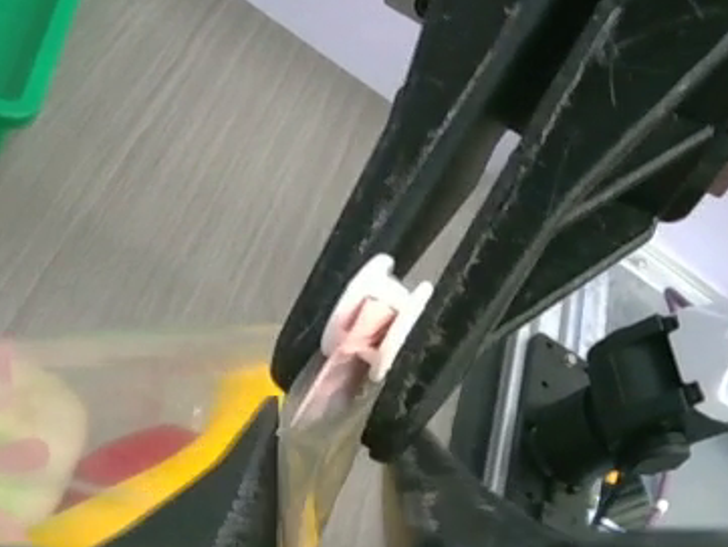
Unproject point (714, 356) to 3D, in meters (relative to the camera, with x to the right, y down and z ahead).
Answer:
(0.205, 0.049, 0.462)

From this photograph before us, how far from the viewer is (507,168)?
10.7cm

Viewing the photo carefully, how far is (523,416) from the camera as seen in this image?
0.587 m

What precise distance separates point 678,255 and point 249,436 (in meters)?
0.774

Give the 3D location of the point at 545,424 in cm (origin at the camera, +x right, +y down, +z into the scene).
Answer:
(13.1, 11.0, 56.9)

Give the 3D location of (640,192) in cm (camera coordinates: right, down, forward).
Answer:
(5.1, -1.5, 14.7)

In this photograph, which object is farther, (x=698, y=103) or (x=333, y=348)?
(x=698, y=103)

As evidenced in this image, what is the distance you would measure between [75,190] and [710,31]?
45.4cm

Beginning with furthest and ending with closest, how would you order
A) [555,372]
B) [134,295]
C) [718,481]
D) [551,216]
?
[718,481]
[555,372]
[134,295]
[551,216]

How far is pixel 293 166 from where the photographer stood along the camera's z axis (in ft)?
1.996

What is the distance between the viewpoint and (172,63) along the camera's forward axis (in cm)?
59.5

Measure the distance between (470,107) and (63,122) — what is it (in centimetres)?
46.4

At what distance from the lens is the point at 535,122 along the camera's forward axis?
0.347 feet

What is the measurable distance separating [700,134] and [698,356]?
14.65 inches

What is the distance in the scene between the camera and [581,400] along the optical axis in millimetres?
547

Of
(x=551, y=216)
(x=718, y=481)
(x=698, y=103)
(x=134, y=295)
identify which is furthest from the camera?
(x=718, y=481)

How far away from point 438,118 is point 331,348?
0.034m

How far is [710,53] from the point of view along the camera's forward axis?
99 millimetres

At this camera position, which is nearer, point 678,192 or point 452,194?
point 452,194

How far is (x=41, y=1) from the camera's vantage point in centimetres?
55.4

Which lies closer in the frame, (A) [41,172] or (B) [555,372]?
(A) [41,172]

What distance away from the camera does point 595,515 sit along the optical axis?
0.579 meters

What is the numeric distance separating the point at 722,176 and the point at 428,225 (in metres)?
0.065
